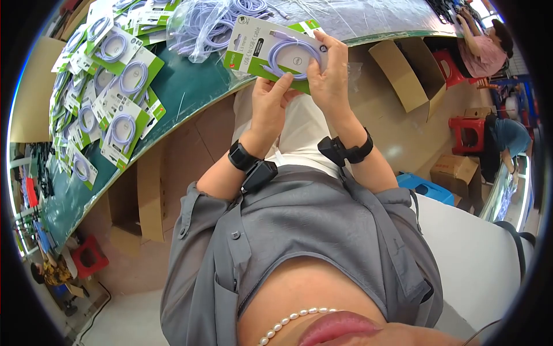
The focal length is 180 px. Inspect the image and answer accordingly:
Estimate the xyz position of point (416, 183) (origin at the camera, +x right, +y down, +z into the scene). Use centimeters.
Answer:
(93.3, 9.5, 89.4)

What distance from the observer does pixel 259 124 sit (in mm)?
279

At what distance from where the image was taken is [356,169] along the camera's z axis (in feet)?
1.050

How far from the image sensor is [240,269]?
0.542ft

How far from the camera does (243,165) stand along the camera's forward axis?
0.306m

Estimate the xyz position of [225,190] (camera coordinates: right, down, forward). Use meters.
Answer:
(-0.097, 0.041, 0.335)

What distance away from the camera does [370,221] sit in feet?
0.670

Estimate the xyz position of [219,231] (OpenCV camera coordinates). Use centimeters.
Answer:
(-7.7, 8.5, 22.3)

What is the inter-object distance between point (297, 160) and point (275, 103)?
21.2cm

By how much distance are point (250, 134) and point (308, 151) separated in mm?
268

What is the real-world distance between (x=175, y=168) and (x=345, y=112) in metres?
1.066

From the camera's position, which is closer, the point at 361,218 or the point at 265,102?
the point at 361,218

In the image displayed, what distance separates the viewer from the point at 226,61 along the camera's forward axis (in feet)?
0.829

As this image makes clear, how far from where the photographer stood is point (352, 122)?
254 mm

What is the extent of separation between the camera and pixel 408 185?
2.896ft

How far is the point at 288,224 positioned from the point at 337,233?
64 mm

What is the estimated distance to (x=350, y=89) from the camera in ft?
3.268

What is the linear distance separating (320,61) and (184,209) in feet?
1.101

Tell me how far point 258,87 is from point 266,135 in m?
0.083
